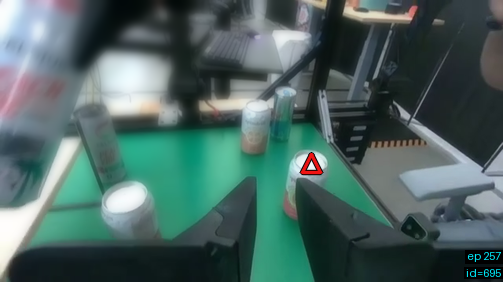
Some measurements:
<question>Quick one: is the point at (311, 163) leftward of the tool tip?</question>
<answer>No.</answer>
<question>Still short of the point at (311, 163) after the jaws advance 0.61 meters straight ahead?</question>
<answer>No.</answer>
